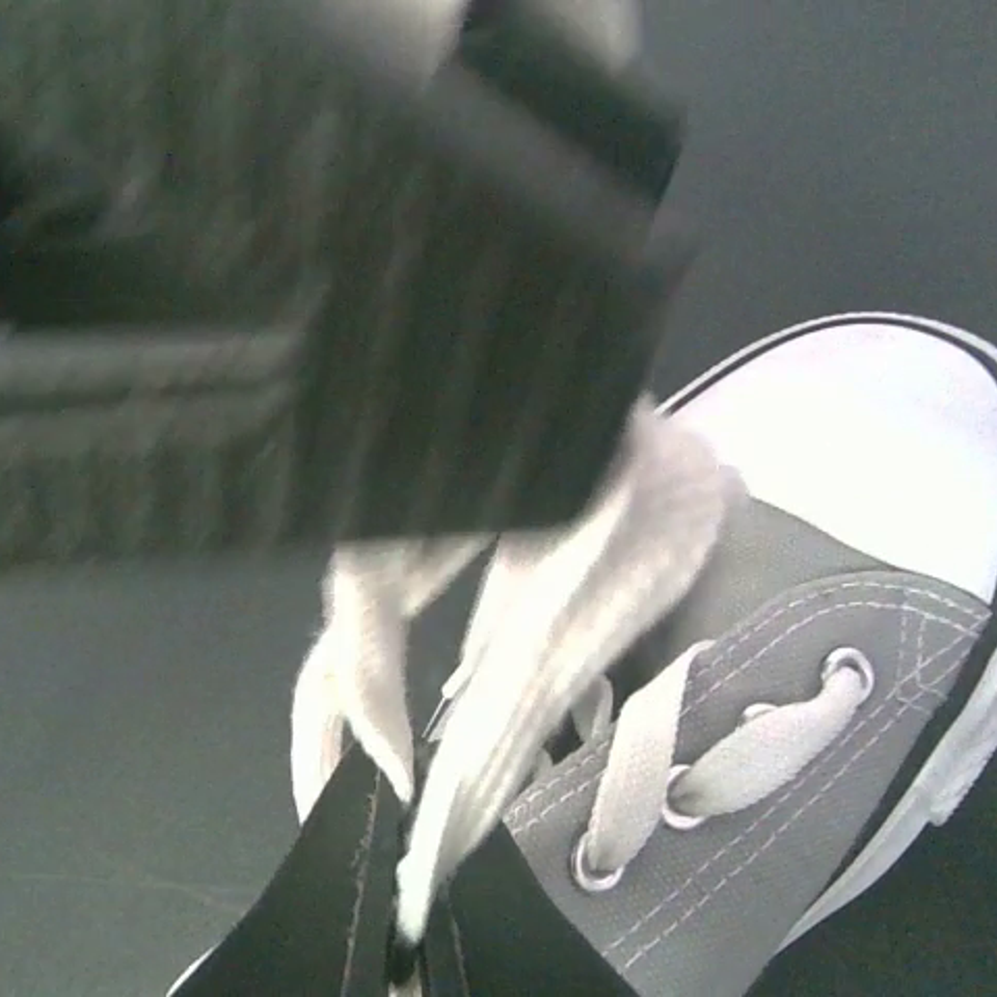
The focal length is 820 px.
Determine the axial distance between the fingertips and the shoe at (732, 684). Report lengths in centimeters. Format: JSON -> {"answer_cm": 3.1}
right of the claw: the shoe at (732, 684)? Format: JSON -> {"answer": true}
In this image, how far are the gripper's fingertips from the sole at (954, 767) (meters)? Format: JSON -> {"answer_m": 0.102}
